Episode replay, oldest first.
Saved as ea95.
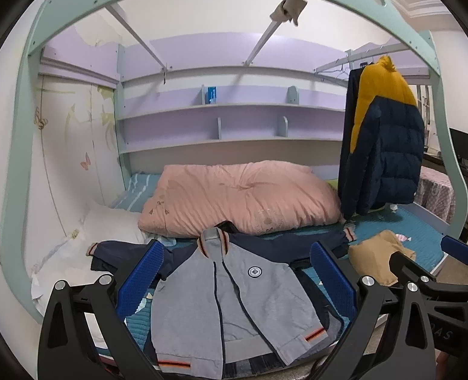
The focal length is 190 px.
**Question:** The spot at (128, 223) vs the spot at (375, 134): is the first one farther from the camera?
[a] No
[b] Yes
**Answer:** b

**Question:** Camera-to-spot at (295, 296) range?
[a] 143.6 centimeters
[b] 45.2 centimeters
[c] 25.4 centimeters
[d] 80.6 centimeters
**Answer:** b

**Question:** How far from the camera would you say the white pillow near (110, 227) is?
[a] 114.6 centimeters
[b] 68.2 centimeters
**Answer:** b

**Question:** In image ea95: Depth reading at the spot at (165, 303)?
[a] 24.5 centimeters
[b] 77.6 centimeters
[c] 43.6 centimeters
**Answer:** c

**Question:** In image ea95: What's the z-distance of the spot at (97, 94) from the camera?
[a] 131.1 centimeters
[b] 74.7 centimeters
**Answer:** b

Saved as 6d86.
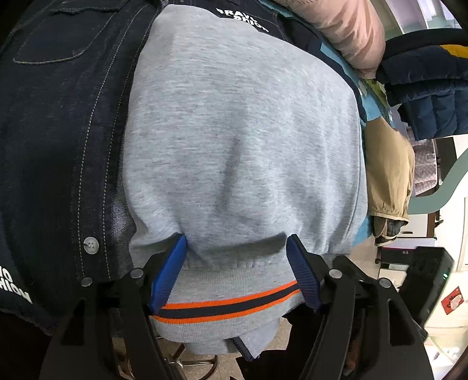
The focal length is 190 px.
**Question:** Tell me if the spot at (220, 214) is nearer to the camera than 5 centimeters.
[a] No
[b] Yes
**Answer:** a

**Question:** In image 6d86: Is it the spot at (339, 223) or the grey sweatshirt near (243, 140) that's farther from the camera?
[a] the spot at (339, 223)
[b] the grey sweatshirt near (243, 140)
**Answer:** a

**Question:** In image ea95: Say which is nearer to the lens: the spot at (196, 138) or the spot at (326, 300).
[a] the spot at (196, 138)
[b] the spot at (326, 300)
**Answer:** b

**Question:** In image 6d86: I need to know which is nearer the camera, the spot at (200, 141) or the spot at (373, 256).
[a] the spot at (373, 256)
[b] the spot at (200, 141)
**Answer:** b

